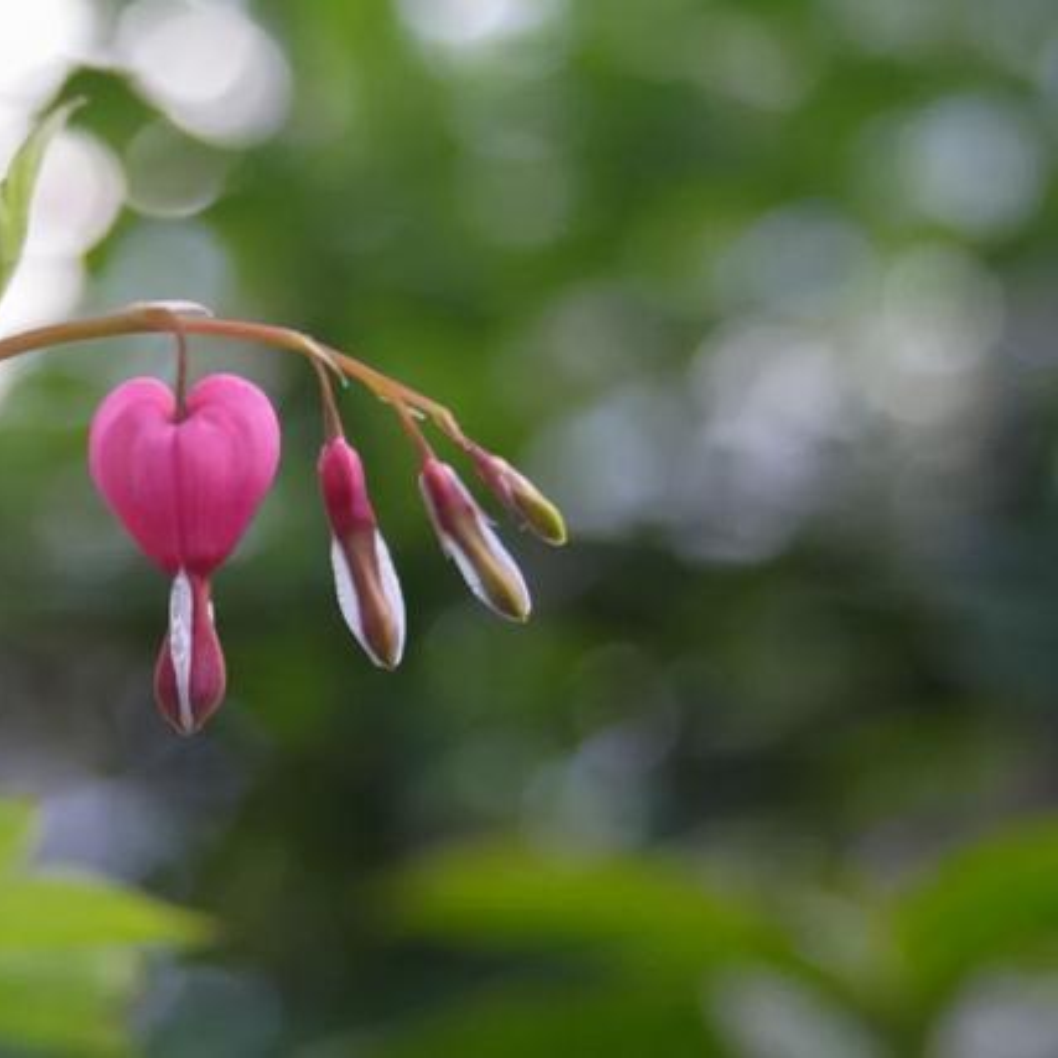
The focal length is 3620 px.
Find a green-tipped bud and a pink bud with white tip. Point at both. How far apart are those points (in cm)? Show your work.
Green-tipped bud: at (472, 541), depth ≈ 24.5 cm
Pink bud with white tip: at (360, 558), depth ≈ 24.6 cm
Offset across the image ≈ 0.8 cm
Depth offset = 24.6 − 24.5 = 0.1 cm
Distance = √(offset across the image² + depth offset²) = √(0.8² + 0.1²) = 0.8 cm
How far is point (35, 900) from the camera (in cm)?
32.8
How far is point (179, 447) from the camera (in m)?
0.249
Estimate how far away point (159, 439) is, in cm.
25.0
